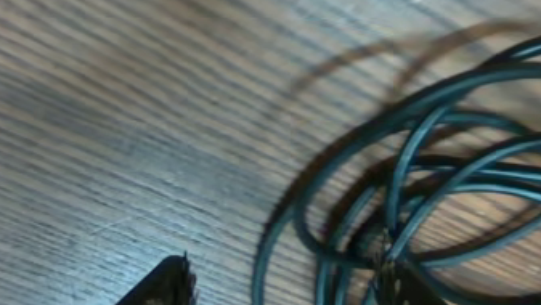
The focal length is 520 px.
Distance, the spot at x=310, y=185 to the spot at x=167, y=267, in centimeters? About 7.8 centimeters.
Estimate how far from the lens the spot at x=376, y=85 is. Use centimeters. 15.5 centimeters, roughly.
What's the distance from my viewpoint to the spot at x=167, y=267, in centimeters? Roughly 8.9 centimeters.
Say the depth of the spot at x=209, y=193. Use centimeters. The depth is 16.2 centimeters.
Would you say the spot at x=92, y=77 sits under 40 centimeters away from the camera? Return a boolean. true
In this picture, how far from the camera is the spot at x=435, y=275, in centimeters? Depth: 17.9 centimeters.
